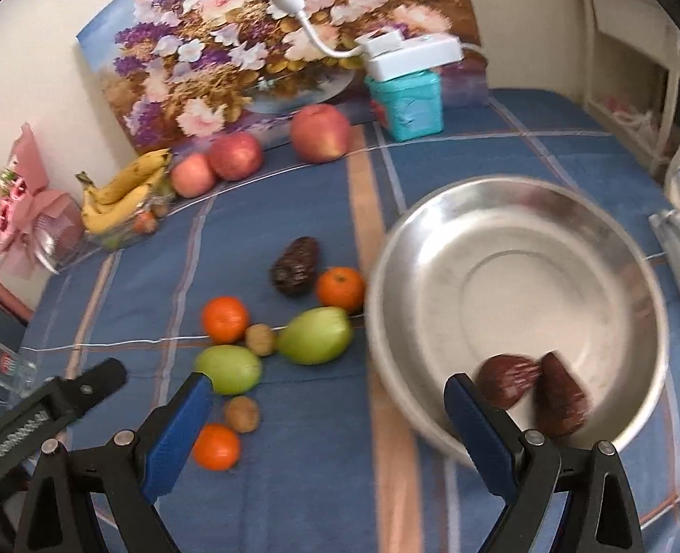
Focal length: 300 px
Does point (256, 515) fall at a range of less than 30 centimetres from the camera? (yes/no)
Yes
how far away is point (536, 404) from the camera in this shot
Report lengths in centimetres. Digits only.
15
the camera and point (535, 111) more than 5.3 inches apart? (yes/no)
Yes
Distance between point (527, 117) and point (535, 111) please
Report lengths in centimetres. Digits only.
4
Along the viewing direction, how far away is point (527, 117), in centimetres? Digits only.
32
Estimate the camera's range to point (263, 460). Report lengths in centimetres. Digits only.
17
